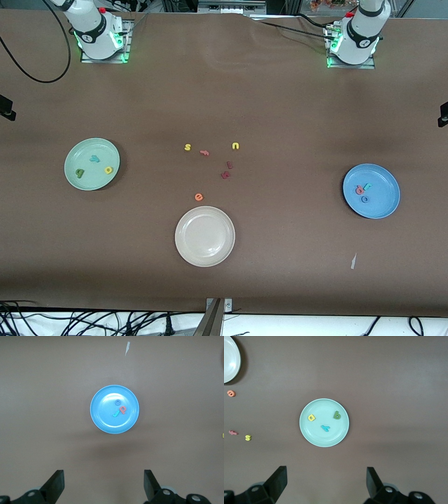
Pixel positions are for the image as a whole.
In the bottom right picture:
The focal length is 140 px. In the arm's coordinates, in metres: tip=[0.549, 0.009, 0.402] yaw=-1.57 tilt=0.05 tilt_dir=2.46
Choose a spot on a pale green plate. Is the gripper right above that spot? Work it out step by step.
Pale green plate: pixel (325, 440)
Spot straight below the gripper: (336, 420)
Error right in the picture ≈ -0.047 m
Error up in the picture ≈ -0.089 m
Picture right, in the arm's axes = (cos(yaw), sin(yaw)) = (cos(-1.57), sin(-1.57)) = (0.001, -1.000)
Picture up, in the arm's axes = (-sin(yaw), cos(yaw)) = (1.000, 0.001)
Move = error right × picture right + error up × picture up = -0.047 × (0.001, -1.000) + (-0.089) × (1.000, 0.001) = (-0.089, 0.047) m
Goal = tip + move = (0.549, 0.009) + (-0.089, 0.047) = (0.460, 0.056) m
Length of the move = √((-0.089)² + 0.047²) = 0.101 m
Lined up (within 0.02 m)? 0.101 ≥ 0.02, so no
